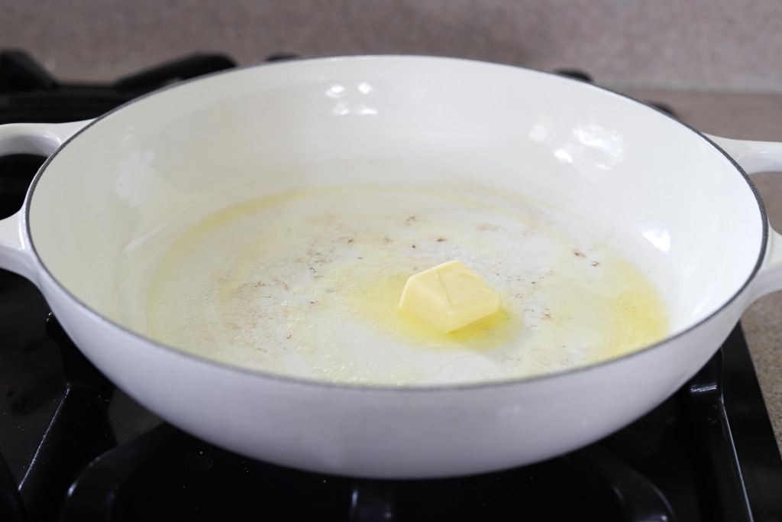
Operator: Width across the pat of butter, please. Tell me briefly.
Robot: Just about 0.035 m.
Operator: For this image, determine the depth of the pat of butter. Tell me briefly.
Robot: Roughly 0.416 m.
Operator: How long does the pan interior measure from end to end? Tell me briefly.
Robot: Estimated 0.309 m.
